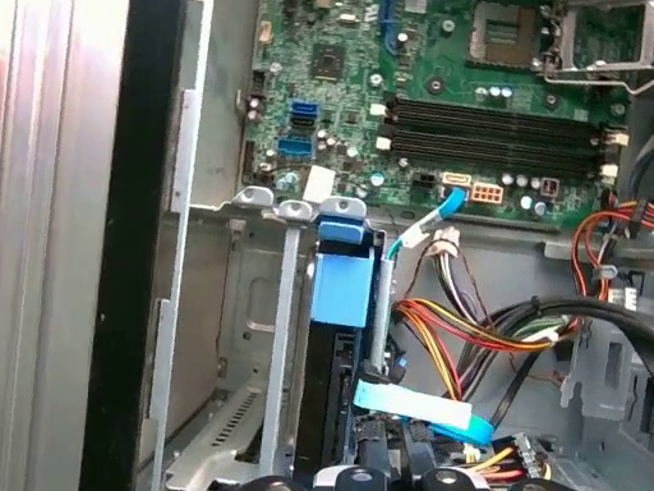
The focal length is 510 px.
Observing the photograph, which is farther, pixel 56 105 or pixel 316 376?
pixel 56 105

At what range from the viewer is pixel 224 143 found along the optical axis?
1.007 ft

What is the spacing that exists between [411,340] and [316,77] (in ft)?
0.615

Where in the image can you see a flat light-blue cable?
(418, 405)

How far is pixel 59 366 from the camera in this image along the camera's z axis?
36.9 centimetres

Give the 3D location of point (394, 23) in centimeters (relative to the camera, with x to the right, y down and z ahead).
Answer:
(4.4, -14.4, 32.9)

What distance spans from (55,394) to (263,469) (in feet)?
0.794

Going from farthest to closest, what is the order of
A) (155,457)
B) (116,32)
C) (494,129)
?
1. (116,32)
2. (494,129)
3. (155,457)

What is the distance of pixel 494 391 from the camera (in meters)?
0.340

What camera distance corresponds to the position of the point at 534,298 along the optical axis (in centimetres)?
28.1

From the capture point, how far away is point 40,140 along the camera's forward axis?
1.216 feet

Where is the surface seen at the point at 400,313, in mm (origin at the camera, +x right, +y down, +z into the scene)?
(46, 43, 316)

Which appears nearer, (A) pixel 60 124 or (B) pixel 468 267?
(B) pixel 468 267

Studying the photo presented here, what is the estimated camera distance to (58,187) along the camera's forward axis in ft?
1.213

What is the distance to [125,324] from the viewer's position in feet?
0.597

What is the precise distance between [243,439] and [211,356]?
0.274 ft

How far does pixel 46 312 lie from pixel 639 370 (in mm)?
414

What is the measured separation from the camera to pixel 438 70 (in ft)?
1.079
